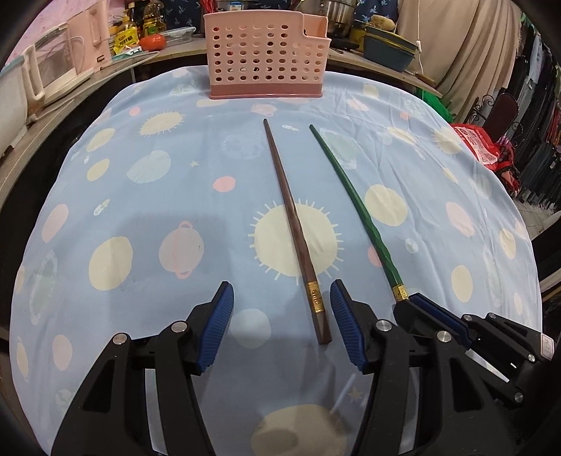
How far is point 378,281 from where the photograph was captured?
0.14 m

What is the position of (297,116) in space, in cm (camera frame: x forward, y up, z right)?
(25.2, 14.3, 2.1)

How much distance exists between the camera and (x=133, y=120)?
0.781 feet

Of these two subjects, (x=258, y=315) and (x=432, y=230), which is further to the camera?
(x=432, y=230)

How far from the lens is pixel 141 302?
0.12 metres

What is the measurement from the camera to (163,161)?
19.1cm

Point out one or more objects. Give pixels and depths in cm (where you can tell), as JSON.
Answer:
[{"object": "pink basket", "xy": [266, 56], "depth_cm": 24.0}, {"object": "tomato", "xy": [152, 41]}, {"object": "blue cloth", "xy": [147, 196], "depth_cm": 16.4}, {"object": "brown chopstick", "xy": [294, 224], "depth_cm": 16.0}]

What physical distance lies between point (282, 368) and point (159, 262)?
0.354 ft

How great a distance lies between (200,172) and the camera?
185 mm

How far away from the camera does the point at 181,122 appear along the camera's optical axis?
0.23 meters

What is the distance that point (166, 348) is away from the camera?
0.06 m

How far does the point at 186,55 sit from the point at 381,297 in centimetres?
74.4

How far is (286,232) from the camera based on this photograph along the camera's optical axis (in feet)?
0.52

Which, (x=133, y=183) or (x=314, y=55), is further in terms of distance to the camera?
(x=314, y=55)

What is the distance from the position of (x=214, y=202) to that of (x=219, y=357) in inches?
4.56

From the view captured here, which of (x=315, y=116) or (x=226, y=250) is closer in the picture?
(x=226, y=250)

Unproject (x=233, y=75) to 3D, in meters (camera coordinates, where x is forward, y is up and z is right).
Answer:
(0.262, 0.230, -0.072)

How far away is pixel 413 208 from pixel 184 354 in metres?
0.22
